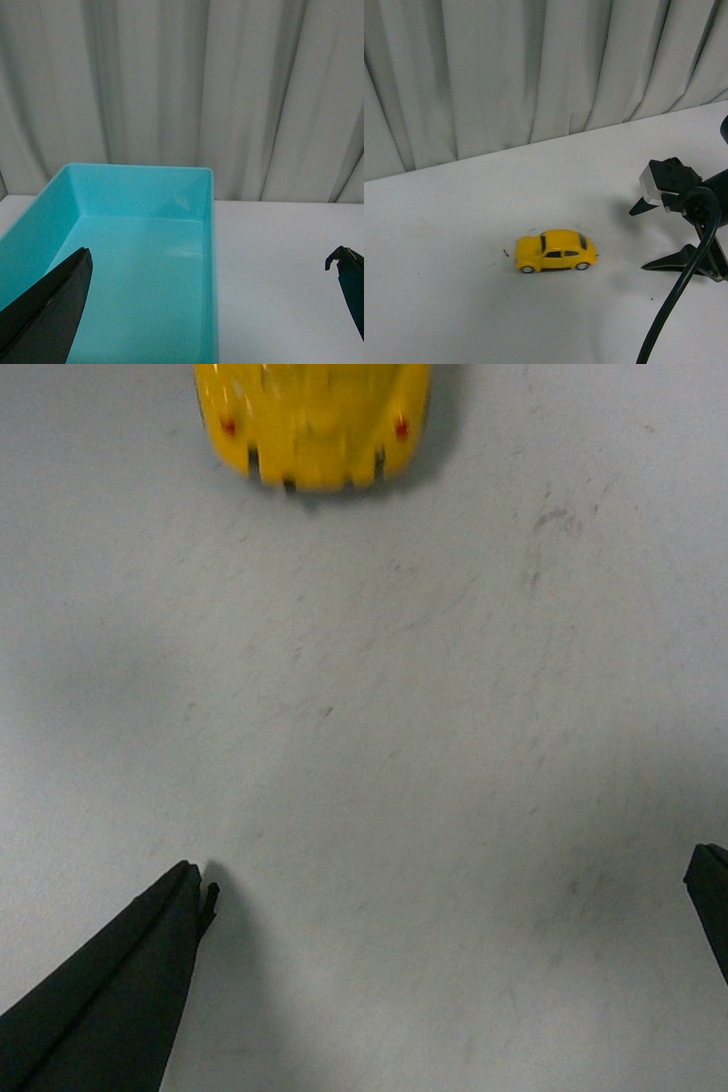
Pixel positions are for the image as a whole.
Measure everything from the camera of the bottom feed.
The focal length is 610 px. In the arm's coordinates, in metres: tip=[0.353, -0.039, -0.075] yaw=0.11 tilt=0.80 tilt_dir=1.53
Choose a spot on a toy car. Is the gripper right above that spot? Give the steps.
Toy car: pixel (313, 426)
Going straight down, the gripper lands at: (406, 873)
Offset right in the picture ≈ -0.022 m
Offset up in the picture ≈ 0.078 m
Picture right, in the arm's axes = (cos(yaw), sin(yaw)) = (cos(0.11), sin(0.11)) = (0.994, 0.110)
Picture up, in the arm's axes = (-sin(yaw), cos(yaw)) = (-0.110, 0.994)
Move = offset right × picture right + offset up × picture up = -0.022 × (0.994, 0.110) + 0.078 × (-0.110, 0.994) = (-0.030, 0.075) m
Goal = tip + move = (0.353, -0.039) + (-0.030, 0.075) = (0.323, 0.036) m
Distance to move = √((-0.030)² + 0.075²) = 0.081 m
Lined up (within 0.02 m)? 0.081 ≥ 0.02, so no
